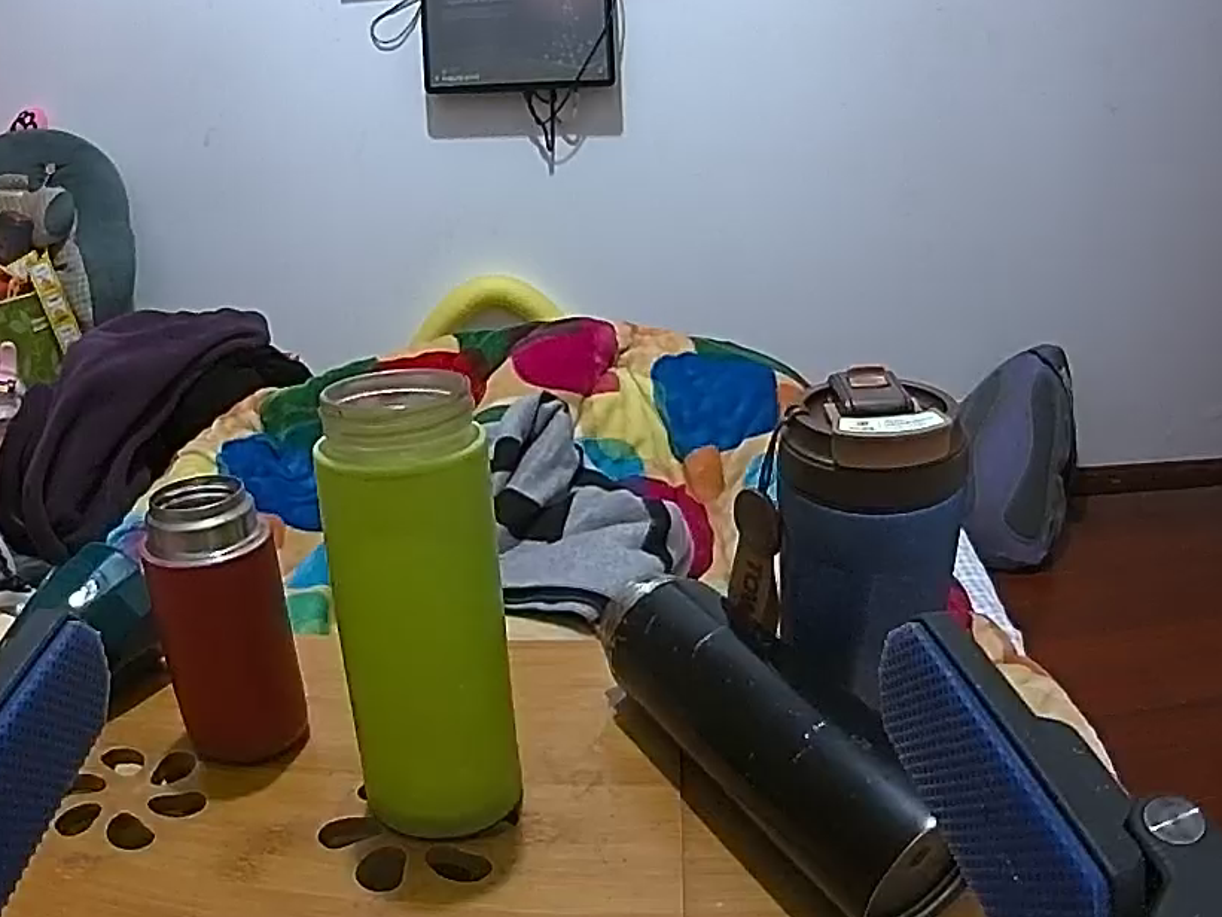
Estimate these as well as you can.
Not the length, the width: how wide is the tall green cup in cm? No need to be exact. 6cm
Estimate how far from the lens the blue tumbler is. Use cm. No need to be exact. 33cm
Tell me the distance between the tall green cup at (404, 477) and the blue tumbler at (875, 456). Use cm. No need to be exact. 18cm
